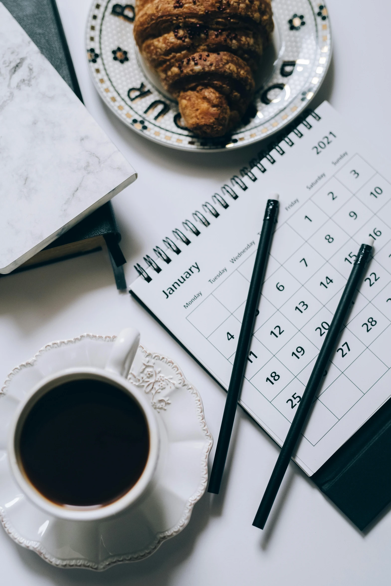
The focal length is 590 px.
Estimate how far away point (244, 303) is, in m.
0.401
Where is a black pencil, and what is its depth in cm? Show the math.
Location: (243, 344)
Endpoints: (212, 491), (275, 194)
Apparent size = sqrt((275 - 212)^2 + (491 - 194)^2) = 304 px
True size ≈ 19.9 cm
Depth = focal length * true size / apparent size = 590 * 19.9 / 304 = 38.6 cm
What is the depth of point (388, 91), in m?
0.442
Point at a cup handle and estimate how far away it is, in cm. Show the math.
Location: (123, 352)
Endpoints: (115, 373), (133, 327)
Apparent size = sqrt((133 - 115)^2 + (373 - 327)^2) = 49 px
True size ≈ 2.6 cm
Depth = focal length * true size / apparent size = 590 * 2.6 / 49 = 31.3 cm
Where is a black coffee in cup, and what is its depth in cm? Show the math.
Location: (83, 443)
Endpoints: (27, 477), (141, 410)
Apparent size = sqrt((141 - 27)^2 + (477 - 410)^2) = 132 px
True size ≈ 7.1 cm
Depth = focal length * true size / apparent size = 590 * 7.1 / 132 = 31.7 cm
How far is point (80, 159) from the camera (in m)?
0.370
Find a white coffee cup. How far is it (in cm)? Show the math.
Location: (109, 377)
Endpoints: (64, 518), (123, 330)
Apparent size = sqrt((123 - 64)^2 + (518 - 330)^2) = 197 px
True size ≈ 10.1 cm
Depth = focal length * true size / apparent size = 590 * 10.1 / 197 = 30.2 cm
